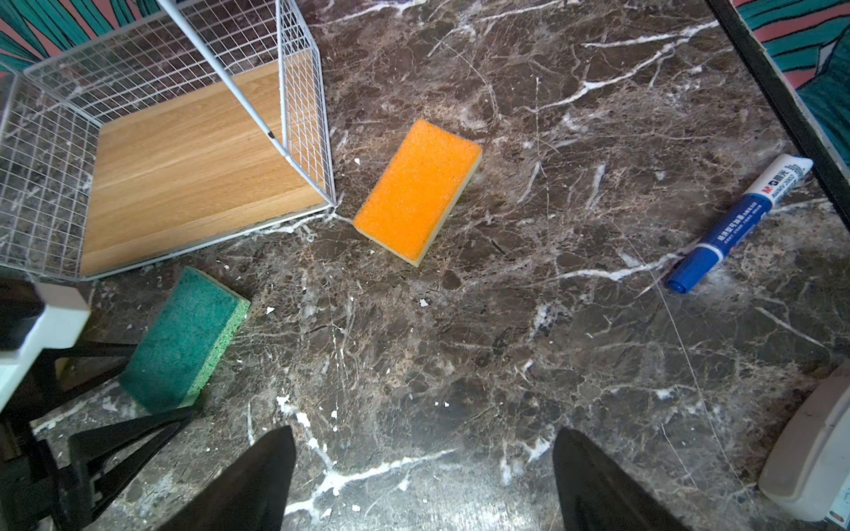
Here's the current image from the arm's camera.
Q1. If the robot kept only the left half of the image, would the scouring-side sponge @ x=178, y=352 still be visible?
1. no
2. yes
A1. 2

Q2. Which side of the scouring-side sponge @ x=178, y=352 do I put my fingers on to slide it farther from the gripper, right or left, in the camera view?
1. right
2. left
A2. 1

